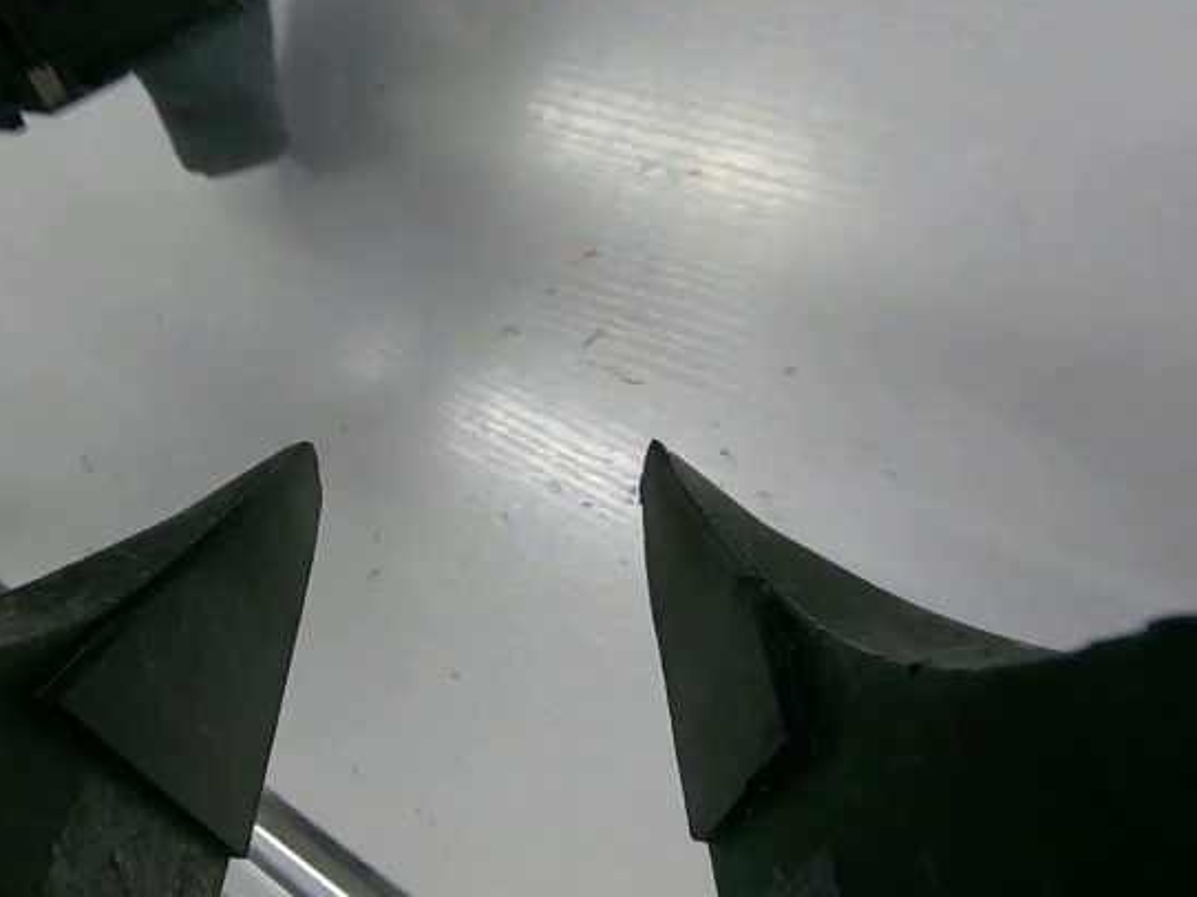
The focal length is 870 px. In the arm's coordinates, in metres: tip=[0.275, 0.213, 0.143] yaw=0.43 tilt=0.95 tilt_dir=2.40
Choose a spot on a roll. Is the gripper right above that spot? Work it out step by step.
Roll: pixel (219, 78)
Where the gripper would land: (708, 412)
Gap right in the picture ≈ -0.146 m
Gap up in the picture ≈ 0.109 m
Picture right, in the arm's axes = (cos(yaw), sin(yaw)) = (cos(0.43), sin(0.43)) = (0.909, 0.417)
Picture up, in the arm's axes = (-sin(yaw), cos(yaw)) = (-0.417, 0.909)
Move = gap right · picture right + gap up · picture up = -0.146 · (0.909, 0.417) + 0.109 · (-0.417, 0.909) = (-0.178, 0.038) m
Goal = tip + move = (0.275, 0.213) + (-0.178, 0.038) = (0.097, 0.251) m
Distance to move = √((-0.178)² + 0.038²) = 0.182 m
Lined up (within 0.02 m)? 0.182 ≥ 0.02, so no
